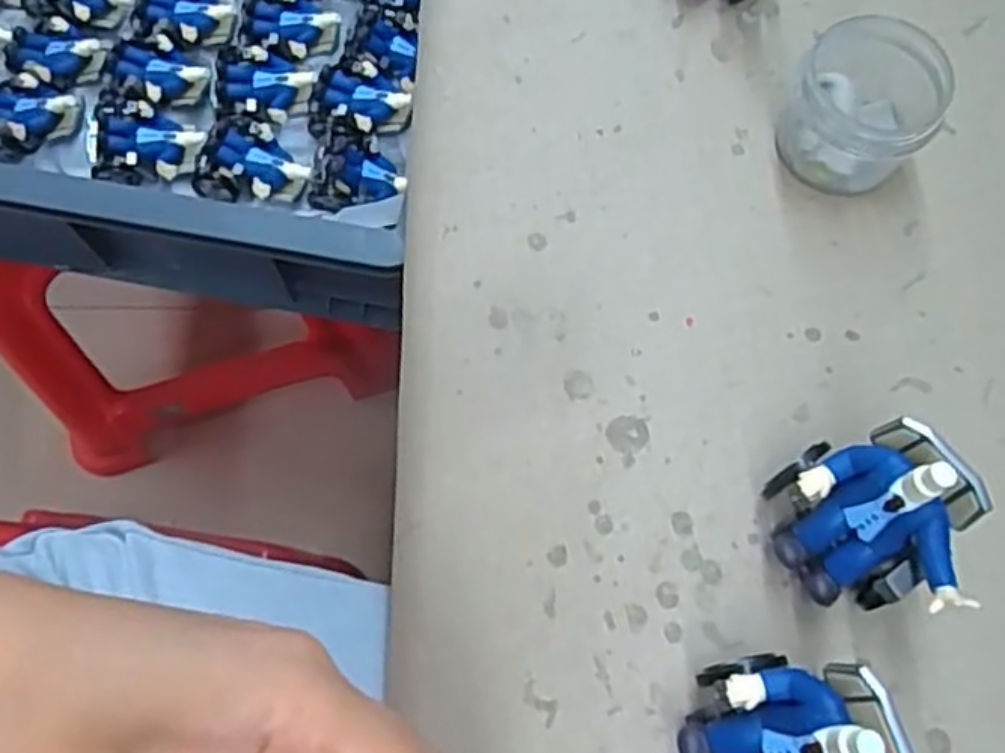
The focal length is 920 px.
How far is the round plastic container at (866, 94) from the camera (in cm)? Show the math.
Endpoints: (782, 104), (950, 104)
Actual size ≈ 6.4 cm
Size in pixels = 950 - 782 = 168 px
Depth = focal length · actual size / size in pixels = 920 · 6.4 / 168 = 35.0 cm
